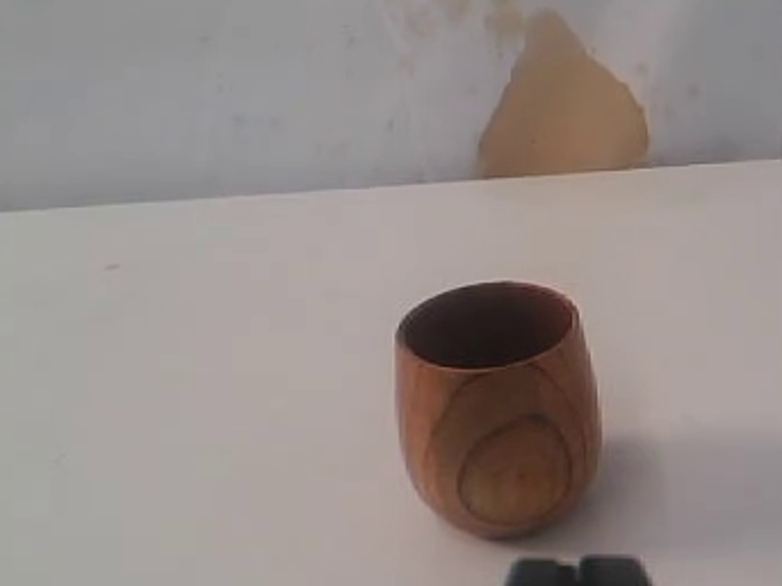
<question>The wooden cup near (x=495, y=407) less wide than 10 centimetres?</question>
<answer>Yes.</answer>
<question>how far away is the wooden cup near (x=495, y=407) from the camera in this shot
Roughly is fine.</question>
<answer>The wooden cup near (x=495, y=407) sits about 37 centimetres away.</answer>
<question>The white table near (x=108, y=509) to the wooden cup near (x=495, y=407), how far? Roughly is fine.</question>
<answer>The distance is about 17 centimetres.</answer>
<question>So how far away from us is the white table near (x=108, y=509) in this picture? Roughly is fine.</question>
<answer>The depth is 44 centimetres.</answer>
